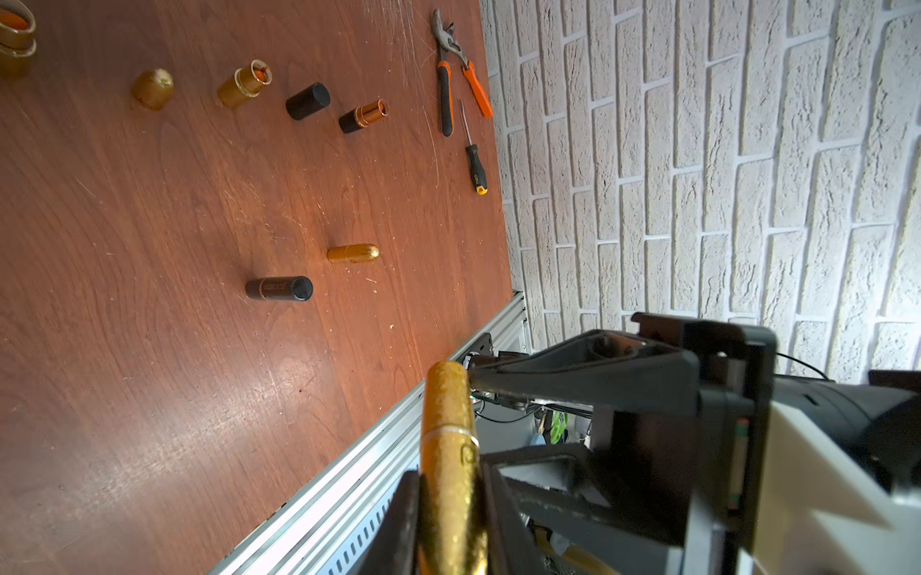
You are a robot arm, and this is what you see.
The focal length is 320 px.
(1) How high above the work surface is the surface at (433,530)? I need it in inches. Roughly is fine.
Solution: 11
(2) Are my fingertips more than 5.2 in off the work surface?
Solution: Yes.
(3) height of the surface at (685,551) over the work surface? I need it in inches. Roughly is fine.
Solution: 13
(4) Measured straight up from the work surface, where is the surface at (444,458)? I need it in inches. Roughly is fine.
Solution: 11
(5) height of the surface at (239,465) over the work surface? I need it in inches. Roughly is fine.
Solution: 0
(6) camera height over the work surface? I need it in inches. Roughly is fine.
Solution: 13
